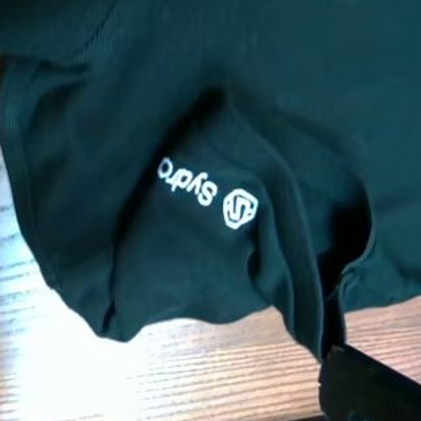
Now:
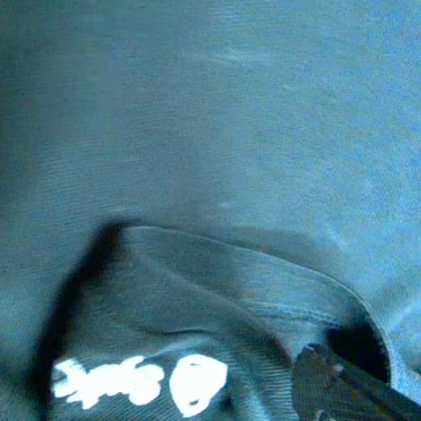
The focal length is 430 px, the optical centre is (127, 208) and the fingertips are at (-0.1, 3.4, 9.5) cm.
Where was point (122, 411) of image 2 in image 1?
[191, 204]
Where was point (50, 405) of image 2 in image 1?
[154, 181]
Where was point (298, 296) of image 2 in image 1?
[323, 174]
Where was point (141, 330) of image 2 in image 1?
[215, 151]
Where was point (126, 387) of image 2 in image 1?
[196, 190]
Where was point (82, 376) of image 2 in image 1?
[173, 171]
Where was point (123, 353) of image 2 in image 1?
[199, 165]
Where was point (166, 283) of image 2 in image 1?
[242, 129]
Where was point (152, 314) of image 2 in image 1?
[226, 144]
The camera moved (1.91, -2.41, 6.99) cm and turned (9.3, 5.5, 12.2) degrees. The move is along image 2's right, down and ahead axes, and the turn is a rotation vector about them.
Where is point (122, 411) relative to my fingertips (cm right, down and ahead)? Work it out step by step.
Match in image 1: (191, 204)
Lens distortion: small
Corrected for the turn = (191, 204) rotated by (-9.3, -5.5, -12.2) degrees = (155, 264)
Disparity in y = 264 - 411 = -147 px
Pixels from centre = 264 - 208 = 56 px
Depth = (focal length × move down - pixels from centre × move ahead) / disparity = (430 × (-2.41) - 56 × 6.99) / (-147) = (-1036.3 - 391.44) / (-147) = -1427.74 / (-147) = 9.7 cm
Right of the camera = (x - centre x) × depth / focal length = (122 - 127) × 9.7 / 430 = -0.1 cm
Down from the camera = (y - centre y) × depth / focal length = (411 - 208) × 9.7 / 430 = 4.6 cm
Offset = (right, down, depth) - fingertips = (-0.1, 4.6, 9.7) - (-0.1, 3.4, 9.5) = (0.0, 1.2, 0.2) cm
Would closing now pinch that exact spot? maybe
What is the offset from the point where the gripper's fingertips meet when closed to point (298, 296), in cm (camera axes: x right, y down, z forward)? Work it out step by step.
Match in image 1: (323, 174)
Lens distortion: small
Corrected for the turn = (323, 174) rotated by (-9.3, -5.5, -12.2) degrees = (270, 209)
Disparity in y = 209 - 296 = -87 px
Pixels from centre = 209 - 208 = 1 px
Depth = (focal length × move down - pixels from centre × move ahead) / disparity = (430 × (-2.41) - 1 × 6.99) / (-87) = (-1036.3 - 6.99) / (-87) = -1043.29 / (-87) = 12.0 cm
Right of the camera = (x - centre x) × depth / focal length = (298 - 127) × 12.0 / 430 = 4.8 cm
Down from the camera = (y - centre y) × depth / focal length = (296 - 208) × 12.0 / 430 = 2.5 cm
Offset = (right, down, depth) - fingertips = (4.8, 2.5, 12.0) - (-0.1, 3.4, 9.5) = (4.9, -0.9, 2.5) cm
Would closing now pinch that exact spot? no
